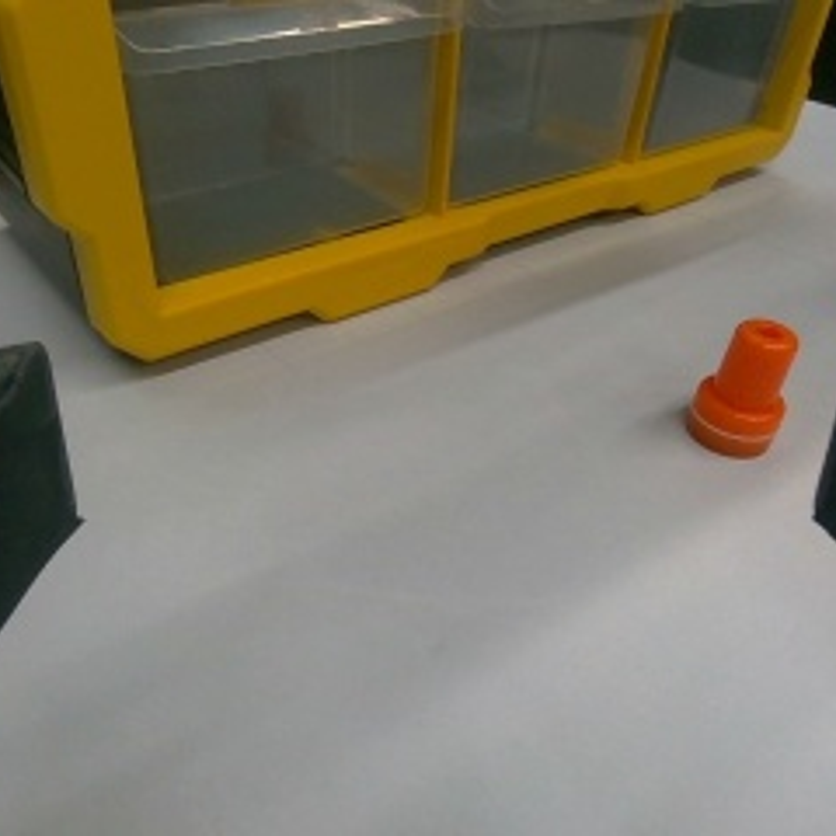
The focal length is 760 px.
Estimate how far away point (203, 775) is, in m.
0.14
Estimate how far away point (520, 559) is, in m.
0.19
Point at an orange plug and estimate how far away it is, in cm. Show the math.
Position in the image: (747, 391)
Endpoints: (722, 454), (767, 319)
Apparent span = √((767 - 722)² + (454 - 319)²) = 142 px
Physical span ≈ 4.1 cm
Distance = focal length · physical span / apparent span = 760 · 4.1 / 142 = 21.9 cm
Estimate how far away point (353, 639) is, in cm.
16.8
